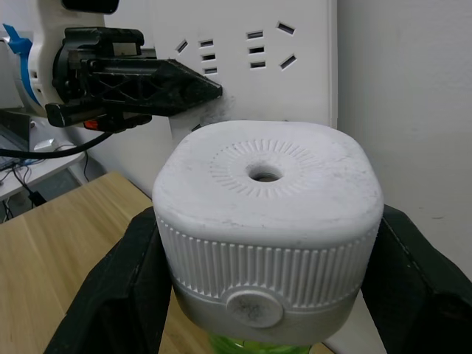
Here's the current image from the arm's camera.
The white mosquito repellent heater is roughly 5.1 cm across.
